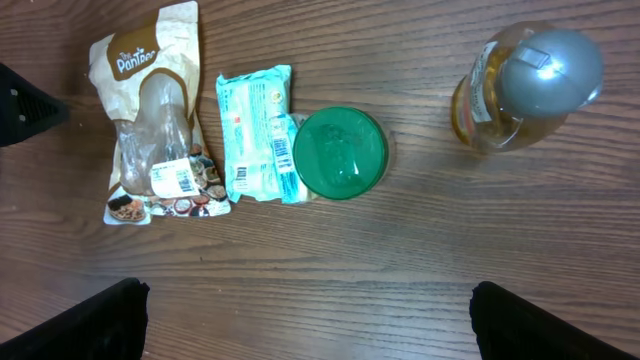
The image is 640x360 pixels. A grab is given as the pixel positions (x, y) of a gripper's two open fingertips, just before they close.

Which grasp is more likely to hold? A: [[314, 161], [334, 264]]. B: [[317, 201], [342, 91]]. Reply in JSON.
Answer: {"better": "B", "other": "finger_hits_object"}

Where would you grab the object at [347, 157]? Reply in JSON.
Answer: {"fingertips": [[338, 97], [354, 208]]}

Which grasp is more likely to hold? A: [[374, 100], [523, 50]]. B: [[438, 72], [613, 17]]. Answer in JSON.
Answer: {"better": "B", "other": "finger_hits_object"}

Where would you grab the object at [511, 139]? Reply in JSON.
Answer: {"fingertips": [[459, 115], [604, 47]]}

